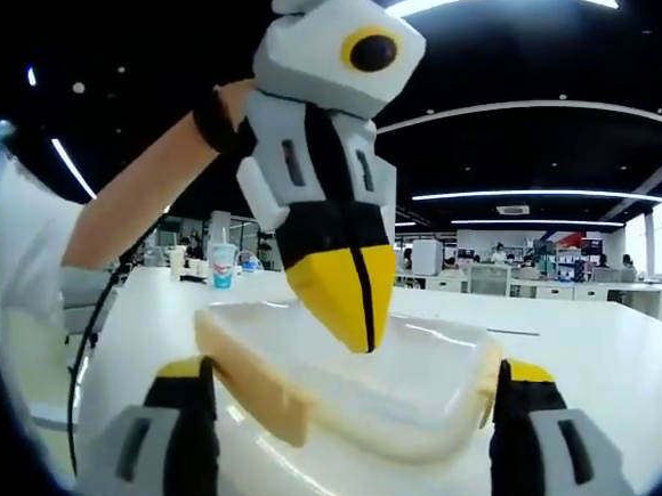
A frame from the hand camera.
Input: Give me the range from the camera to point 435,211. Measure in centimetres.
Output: Looks like 501.5 centimetres.
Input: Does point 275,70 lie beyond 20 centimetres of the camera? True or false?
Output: false
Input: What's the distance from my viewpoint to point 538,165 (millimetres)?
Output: I'd say 2703 millimetres.
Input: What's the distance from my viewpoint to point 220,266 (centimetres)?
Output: 79.5 centimetres, roughly.
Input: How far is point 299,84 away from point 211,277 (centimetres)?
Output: roughly 83.0 centimetres
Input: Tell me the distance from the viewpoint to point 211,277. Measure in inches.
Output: Depth: 30.9 inches.
